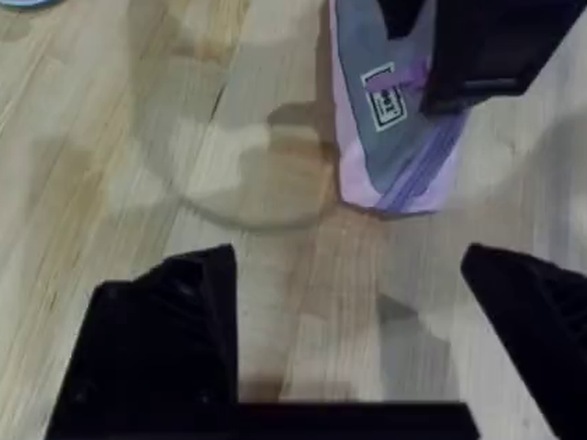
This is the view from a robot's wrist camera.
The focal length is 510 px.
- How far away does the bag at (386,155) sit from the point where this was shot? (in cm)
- The camera is separated from the bag at (386,155) by 30.1 centimeters.
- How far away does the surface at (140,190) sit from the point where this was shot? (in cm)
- The camera is separated from the surface at (140,190) by 33.1 centimeters.
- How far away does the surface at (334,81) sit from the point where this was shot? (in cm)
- The camera is separated from the surface at (334,81) by 36.1 centimeters.
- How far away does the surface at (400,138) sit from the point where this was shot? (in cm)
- The camera is separated from the surface at (400,138) by 29.4 centimeters.
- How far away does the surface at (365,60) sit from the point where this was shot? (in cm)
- The camera is separated from the surface at (365,60) by 32.2 centimeters.
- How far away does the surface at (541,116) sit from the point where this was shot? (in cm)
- The camera is separated from the surface at (541,116) by 39.3 centimeters.
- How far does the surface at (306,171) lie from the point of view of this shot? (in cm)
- The surface at (306,171) has a depth from the camera of 35.2 centimeters.
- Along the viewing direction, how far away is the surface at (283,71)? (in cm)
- The distance from the camera to the surface at (283,71) is 38.2 centimeters.
